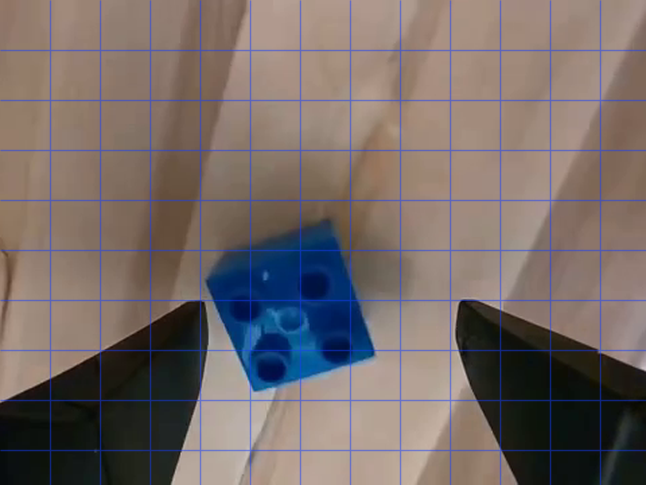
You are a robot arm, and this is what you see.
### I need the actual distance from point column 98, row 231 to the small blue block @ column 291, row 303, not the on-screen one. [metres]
Approx. 0.056 metres

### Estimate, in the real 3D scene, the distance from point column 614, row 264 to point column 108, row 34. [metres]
Approx. 0.138 metres

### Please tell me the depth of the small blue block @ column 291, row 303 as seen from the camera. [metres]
Approx. 0.098 metres

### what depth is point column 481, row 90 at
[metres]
Approx. 0.104 metres

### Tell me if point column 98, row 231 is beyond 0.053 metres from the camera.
Yes

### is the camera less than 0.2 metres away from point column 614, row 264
Yes

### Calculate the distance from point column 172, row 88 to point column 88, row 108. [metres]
Approx. 0.022 metres

